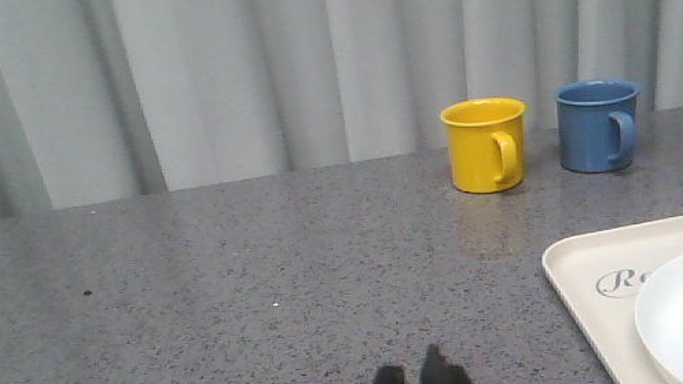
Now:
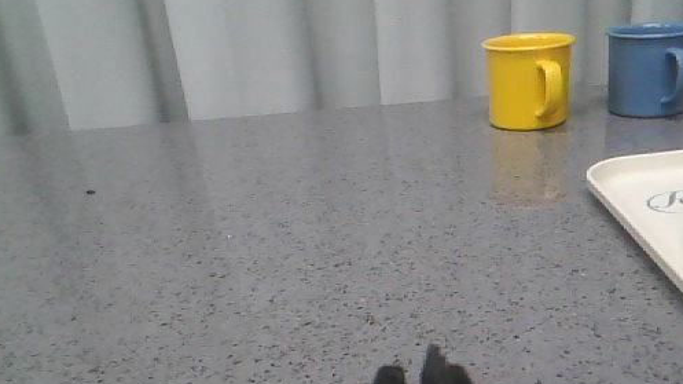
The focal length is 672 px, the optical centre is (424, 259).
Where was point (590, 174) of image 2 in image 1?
[544, 258]
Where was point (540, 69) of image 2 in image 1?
[495, 142]
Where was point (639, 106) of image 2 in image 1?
[589, 164]
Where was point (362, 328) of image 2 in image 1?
out of view
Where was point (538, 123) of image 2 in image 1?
[497, 186]
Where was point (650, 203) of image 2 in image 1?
[599, 286]
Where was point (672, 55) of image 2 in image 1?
[615, 120]
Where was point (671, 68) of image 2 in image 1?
[614, 131]
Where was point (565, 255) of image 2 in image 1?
[527, 352]
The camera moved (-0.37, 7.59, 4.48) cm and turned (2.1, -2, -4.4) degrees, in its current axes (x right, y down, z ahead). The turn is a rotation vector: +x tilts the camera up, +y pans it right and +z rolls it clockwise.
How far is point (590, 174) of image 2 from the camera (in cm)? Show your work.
Match in image 1: (544, 258)
Lens distortion: small
With the camera's turn undone = (544, 258) rotated by (-2.1, 2, 4.4) degrees = (567, 293)
Shift in y = 293 - 174 = 119 px
Pixels from centre = 293 - 259 = 34 px
Depth = (focal length * move down - pixels from centre * move ahead) / shift = (672 * 7.59 - 34 * 4.48) / 119 = (5100.48 - 152.32) / 119 = 4948.16 / 119 = 41.6 cm
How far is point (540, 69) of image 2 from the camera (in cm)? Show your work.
Match in image 1: (495, 142)
Lens distortion: small
With the camera's turn undone = (495, 142) rotated by (-2.1, 2, 4.4) degrees = (526, 173)
Shift in y = 173 - 69 = 104 px
Pixels from centre = 173 - 259 = -86 px
Depth = (focal length * move down - pixels from centre * move ahead) / shift = (672 * 7.59 - (-86) * 4.48) / 104 = (5100.48 - (-385.28)) / 104 = 5485.76 / 104 = 52.7 cm
